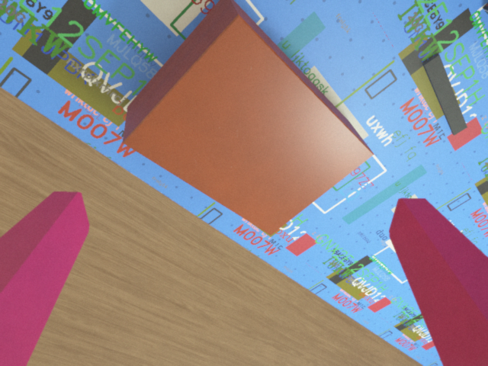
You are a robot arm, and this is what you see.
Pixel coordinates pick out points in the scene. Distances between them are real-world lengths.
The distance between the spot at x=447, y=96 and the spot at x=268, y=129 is 18 cm.
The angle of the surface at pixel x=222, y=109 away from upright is 90 deg.
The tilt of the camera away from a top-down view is 40 deg.
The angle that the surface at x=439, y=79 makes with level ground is 0 deg.
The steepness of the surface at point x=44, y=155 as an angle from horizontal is 0 deg.
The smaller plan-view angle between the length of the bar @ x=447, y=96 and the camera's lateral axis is 53 deg.
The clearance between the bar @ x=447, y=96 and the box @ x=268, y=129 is 7 cm.
